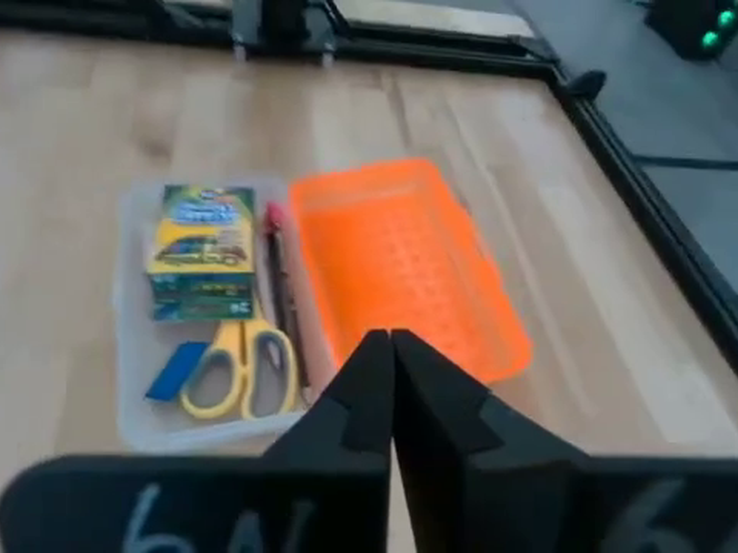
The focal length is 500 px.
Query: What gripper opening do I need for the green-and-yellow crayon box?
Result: 71 millimeters
